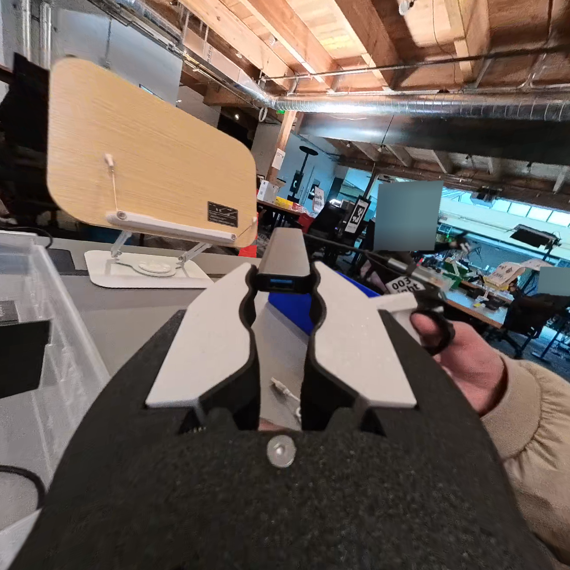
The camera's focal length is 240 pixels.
How far away from the viewer does the grey USB hub at [283, 259] sit? (Unit: mm) -> 129
What's the depth of the grey table at [123, 308] in this frame? (Unit: mm) -> 372
If you measured straight from the grey USB hub at [283, 259] to the point at [470, 342] with a ruler, what would you get? (Unit: mm) -> 215
depth of the point at [367, 325]
(Unit: mm) -> 86
What depth would a depth sensor at the camera report for the point at [332, 283]? (Unit: mm) -> 108
The point at [470, 342] and the point at [31, 262]: which is further from the camera? -> point at [31, 262]
What's the distance to the point at [528, 40] from the camera position? (Unit: mm) -> 2717
